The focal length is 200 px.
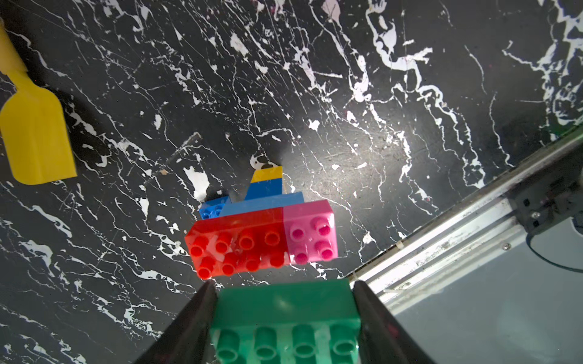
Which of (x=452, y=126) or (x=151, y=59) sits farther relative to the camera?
(x=452, y=126)

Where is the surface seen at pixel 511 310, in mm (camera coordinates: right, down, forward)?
(337, 184, 301)

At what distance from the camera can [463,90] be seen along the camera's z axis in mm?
210

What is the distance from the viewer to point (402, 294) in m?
0.293

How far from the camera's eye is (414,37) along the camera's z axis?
0.194 metres

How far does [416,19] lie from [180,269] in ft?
1.239

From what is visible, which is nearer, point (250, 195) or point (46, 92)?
point (250, 195)

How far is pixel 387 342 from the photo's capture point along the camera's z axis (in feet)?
0.213

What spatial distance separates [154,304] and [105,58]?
29.6cm

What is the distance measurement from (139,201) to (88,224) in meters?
0.076

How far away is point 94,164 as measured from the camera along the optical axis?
22.9cm

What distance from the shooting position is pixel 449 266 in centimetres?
27.8

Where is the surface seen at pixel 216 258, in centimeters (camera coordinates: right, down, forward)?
(-4.4, 4.9, 13.2)

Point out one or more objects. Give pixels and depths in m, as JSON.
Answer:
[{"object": "green brick", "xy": [285, 318], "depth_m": 0.082}, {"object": "red block", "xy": [262, 240], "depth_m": 0.128}]

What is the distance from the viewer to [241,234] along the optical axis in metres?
0.126

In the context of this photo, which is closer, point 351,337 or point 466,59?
point 351,337

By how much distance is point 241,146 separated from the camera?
0.225 metres

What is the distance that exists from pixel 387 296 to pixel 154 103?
1.238 feet
